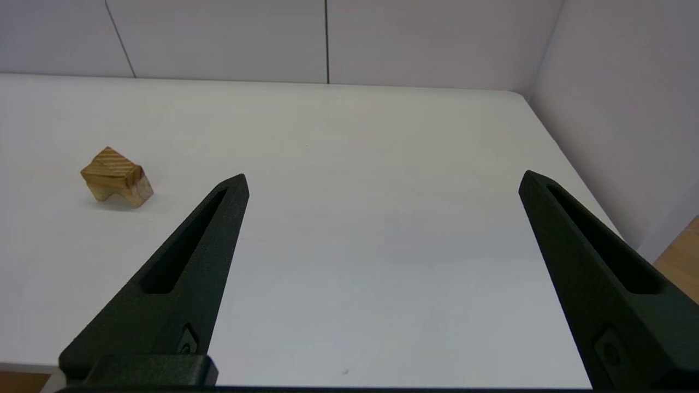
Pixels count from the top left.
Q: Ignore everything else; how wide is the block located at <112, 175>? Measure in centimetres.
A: The block located at <112, 175>: about 7.5 centimetres.
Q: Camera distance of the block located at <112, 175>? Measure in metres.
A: Around 0.389 metres.
